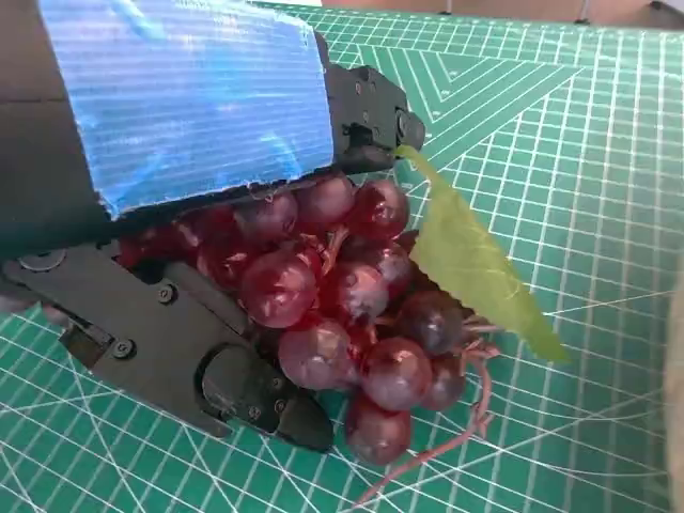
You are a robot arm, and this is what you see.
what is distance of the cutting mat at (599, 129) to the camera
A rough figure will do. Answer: ~19 centimeters
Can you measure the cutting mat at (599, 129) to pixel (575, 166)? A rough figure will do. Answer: ~3 centimeters
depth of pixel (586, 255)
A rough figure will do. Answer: ~15 centimeters
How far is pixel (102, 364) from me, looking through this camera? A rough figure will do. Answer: ~7 centimeters
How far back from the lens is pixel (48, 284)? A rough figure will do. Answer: ~6 centimeters
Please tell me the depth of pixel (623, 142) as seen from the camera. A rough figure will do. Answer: ~18 centimeters
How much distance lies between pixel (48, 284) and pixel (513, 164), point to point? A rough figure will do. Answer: ~18 centimeters
